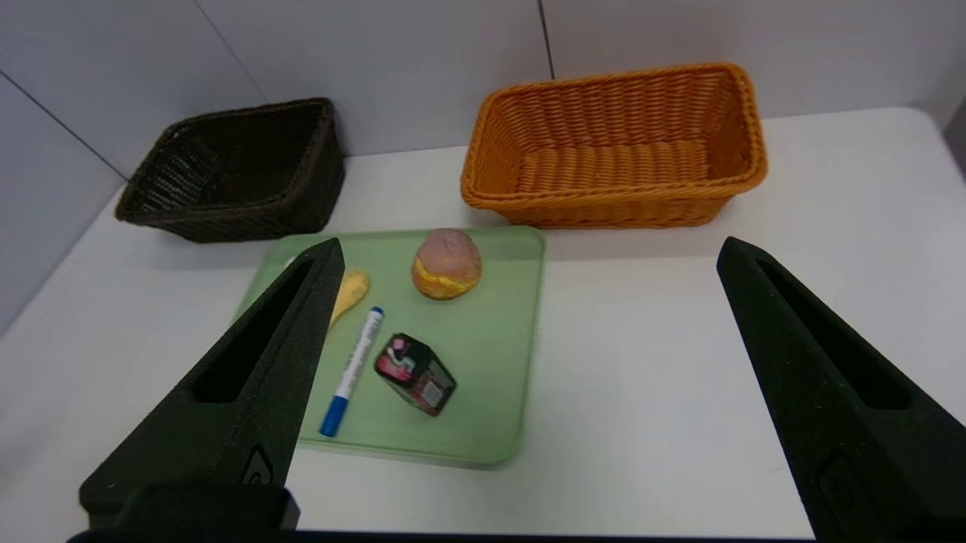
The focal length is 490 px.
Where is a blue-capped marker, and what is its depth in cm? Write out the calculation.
Pixel: (370, 329)
Opposite edges: (326, 436), (378, 307)
Apparent size = √((378 - 326)² + (436 - 307)²) = 139 px
Real size ≈ 14.0 cm
Depth = focal length · real size / apparent size = 490 · 14.0 / 139 = 49.4 cm
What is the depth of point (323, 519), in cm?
43.4
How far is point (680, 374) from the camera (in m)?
0.42
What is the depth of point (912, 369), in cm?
37.6
